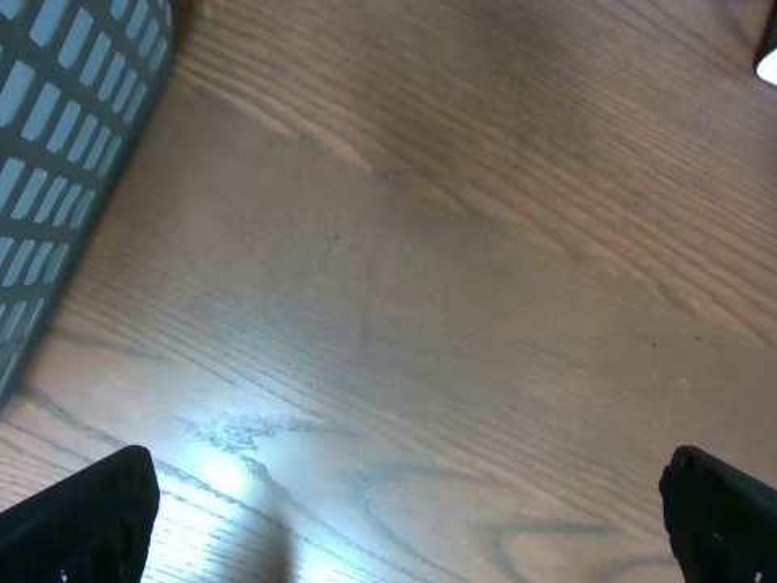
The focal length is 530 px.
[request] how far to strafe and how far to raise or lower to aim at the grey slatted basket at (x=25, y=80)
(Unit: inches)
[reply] Left 6.1 inches; up 2.2 inches
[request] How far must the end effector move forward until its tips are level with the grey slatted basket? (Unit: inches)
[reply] 6.3 inches
